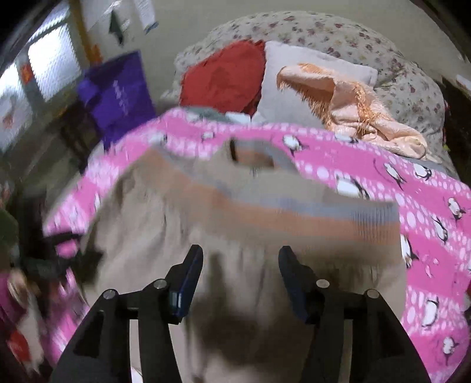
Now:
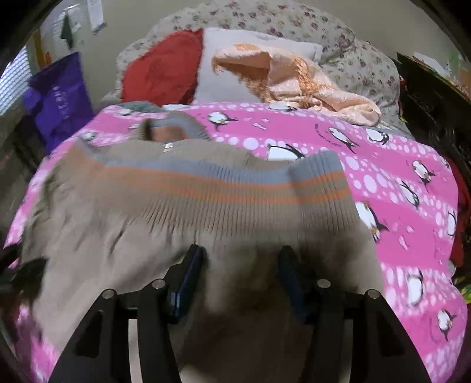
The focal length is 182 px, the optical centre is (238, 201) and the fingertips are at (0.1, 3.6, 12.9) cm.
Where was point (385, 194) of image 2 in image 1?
[421, 229]
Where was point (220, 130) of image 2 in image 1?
[296, 157]
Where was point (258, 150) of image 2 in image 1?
[328, 180]
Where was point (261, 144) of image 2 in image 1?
[331, 174]
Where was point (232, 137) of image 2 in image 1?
[307, 165]
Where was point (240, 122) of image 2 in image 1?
[312, 150]
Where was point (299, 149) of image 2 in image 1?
[360, 183]
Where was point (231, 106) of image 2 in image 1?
[302, 131]
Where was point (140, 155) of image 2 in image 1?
[229, 176]
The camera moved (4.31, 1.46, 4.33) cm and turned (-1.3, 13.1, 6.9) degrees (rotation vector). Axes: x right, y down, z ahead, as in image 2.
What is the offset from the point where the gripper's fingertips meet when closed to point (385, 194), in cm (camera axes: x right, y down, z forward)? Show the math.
Same point in image 1: (421, 229)
Lens distortion: too large to triangulate
Estimated depth ≈ 16.0 cm
Right of the camera ≈ 17.0 cm
Down from the camera ≈ -0.9 cm
From the fingertips = (right, down, depth) − fingertips = (17.0, -0.9, 16.0) − (0.1, 3.6, 12.9) = (16.9, -4.5, 3.1) cm
Between the fingers? no
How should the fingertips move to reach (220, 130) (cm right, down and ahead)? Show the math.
Same point in image 1: (296, 157)
Lens distortion: too large to triangulate
Estimated depth ≈ 23.9 cm
Right of the camera ≈ -2.5 cm
Down from the camera ≈ -9.9 cm
From the fingertips = (right, down, depth) − fingertips = (-2.5, -9.9, 23.9) − (0.1, 3.6, 12.9) = (-2.6, -13.5, 11.0) cm
Between the fingers? no
